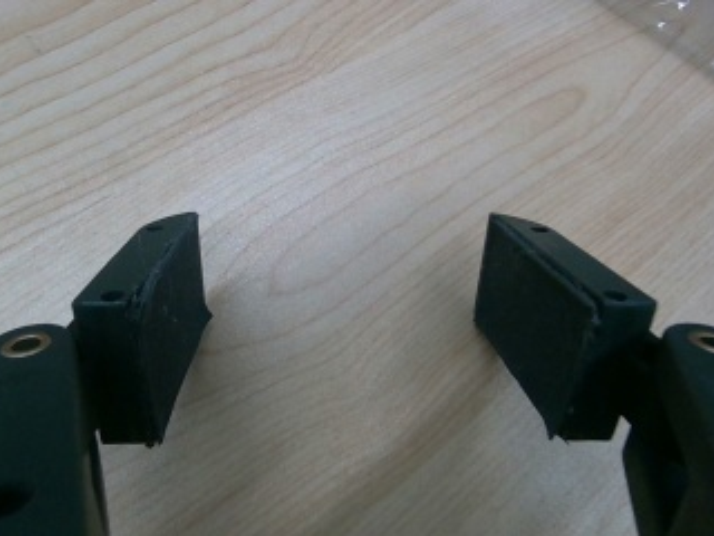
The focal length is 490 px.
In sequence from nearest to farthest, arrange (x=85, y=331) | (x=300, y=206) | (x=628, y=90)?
(x=85, y=331) → (x=300, y=206) → (x=628, y=90)

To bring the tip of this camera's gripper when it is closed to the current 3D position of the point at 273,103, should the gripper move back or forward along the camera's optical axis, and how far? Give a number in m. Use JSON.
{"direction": "forward", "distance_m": 0.022}

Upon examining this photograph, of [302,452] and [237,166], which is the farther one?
[237,166]

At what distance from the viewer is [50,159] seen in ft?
0.377

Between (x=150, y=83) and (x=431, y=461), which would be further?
(x=150, y=83)

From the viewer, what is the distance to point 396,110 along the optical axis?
0.133 meters

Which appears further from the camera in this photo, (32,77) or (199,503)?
(32,77)

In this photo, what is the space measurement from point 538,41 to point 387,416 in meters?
0.121

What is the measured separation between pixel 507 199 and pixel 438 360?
4.6 centimetres

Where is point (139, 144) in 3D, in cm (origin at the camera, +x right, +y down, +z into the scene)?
(-5.6, -3.2, 12.0)

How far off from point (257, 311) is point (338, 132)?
0.174 feet

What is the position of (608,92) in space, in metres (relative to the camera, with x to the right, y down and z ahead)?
(0.070, -0.049, 0.143)

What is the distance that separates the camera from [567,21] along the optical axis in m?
0.155

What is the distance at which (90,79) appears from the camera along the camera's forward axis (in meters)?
0.128

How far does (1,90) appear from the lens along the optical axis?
123 mm

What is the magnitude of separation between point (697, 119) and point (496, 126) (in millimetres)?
57

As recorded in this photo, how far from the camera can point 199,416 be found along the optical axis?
0.093 m

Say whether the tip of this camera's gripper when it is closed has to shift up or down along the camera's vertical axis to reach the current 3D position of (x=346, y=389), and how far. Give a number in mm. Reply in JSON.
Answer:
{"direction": "down", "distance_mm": 29}

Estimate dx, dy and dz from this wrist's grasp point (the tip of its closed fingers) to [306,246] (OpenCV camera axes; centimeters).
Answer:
(-0.7, 0.0, 0.4)

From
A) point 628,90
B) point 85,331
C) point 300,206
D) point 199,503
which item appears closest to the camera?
point 85,331

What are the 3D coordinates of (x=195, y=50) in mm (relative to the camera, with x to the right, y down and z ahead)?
(-47, -63, 136)

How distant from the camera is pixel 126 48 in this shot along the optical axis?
134mm

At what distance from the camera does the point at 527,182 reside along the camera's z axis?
126mm

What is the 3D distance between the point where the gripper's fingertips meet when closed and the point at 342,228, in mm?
9

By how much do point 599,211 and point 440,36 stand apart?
6.9 centimetres

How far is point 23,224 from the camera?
0.350 feet

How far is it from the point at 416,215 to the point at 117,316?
0.246 feet
